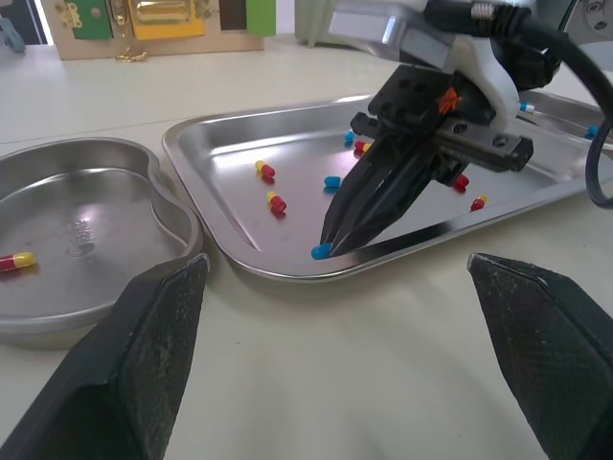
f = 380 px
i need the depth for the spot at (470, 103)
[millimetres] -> 165
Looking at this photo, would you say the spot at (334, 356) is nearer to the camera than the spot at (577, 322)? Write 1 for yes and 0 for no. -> 0
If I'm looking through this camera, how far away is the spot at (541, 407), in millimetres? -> 72
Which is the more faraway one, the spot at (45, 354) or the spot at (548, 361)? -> spot at (45, 354)
